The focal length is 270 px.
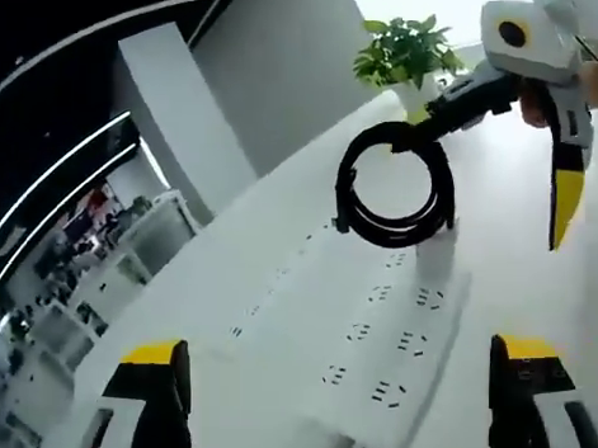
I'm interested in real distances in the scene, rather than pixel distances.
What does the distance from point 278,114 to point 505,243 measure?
2.78 metres

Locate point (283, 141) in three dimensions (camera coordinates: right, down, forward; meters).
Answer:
(-0.183, -0.915, 2.901)

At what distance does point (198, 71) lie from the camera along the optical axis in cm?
239.0

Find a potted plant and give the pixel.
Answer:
(404, 48)

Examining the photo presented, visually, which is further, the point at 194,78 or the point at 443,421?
the point at 194,78

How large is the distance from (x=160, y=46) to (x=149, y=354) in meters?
3.03

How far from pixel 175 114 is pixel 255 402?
270.8 cm

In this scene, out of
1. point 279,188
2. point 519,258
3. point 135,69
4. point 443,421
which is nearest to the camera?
point 443,421

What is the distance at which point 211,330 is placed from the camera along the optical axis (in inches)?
14.68

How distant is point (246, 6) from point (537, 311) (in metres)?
3.01

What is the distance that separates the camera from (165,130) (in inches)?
89.53

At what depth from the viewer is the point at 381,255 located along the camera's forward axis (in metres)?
0.32

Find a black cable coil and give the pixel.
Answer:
(395, 185)

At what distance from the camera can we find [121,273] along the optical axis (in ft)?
5.64

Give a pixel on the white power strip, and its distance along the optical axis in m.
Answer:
[391, 348], 0.196 m

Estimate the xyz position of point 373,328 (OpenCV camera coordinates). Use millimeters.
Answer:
(66, 95, 224)

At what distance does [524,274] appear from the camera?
0.18 m

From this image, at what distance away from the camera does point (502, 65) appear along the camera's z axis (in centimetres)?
14.4

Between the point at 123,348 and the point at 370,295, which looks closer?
the point at 370,295

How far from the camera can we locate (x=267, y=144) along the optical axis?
304.1cm
